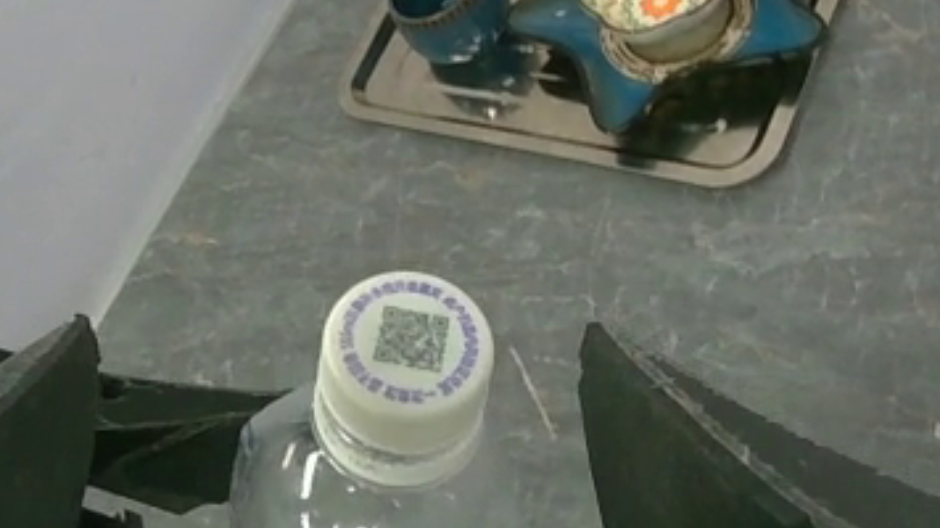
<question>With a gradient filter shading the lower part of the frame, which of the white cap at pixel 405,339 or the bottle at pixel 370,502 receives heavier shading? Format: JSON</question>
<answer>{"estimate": "the bottle"}</answer>
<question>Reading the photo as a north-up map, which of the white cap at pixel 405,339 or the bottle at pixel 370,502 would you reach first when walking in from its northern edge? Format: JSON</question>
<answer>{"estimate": "the white cap"}</answer>
